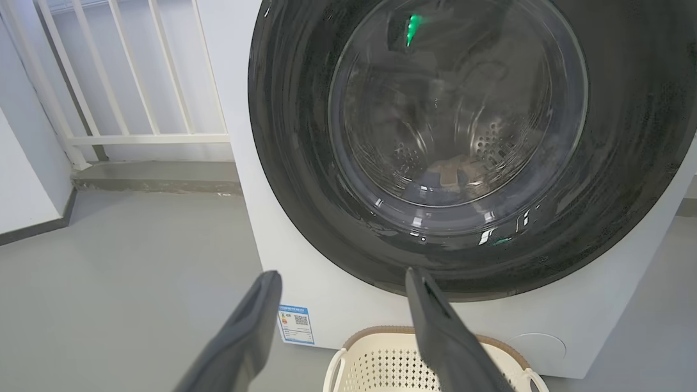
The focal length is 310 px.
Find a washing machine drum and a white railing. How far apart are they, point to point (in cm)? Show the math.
Washing machine drum: at (473, 125), depth ≈ 37.5 cm
White railing: at (73, 138), depth ≈ 125.0 cm
Difference in the image plane ≈ 132.3 cm
Depth difference = 125.0 - 37.5 = 87.5 cm
Distance = sqrt(difference in the image plane^2 + depth difference^2) = sqrt(132.3^2 + 87.5^2) = 158.6 cm
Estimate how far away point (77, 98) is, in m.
1.15
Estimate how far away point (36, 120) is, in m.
1.12
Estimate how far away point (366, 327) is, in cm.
55.5
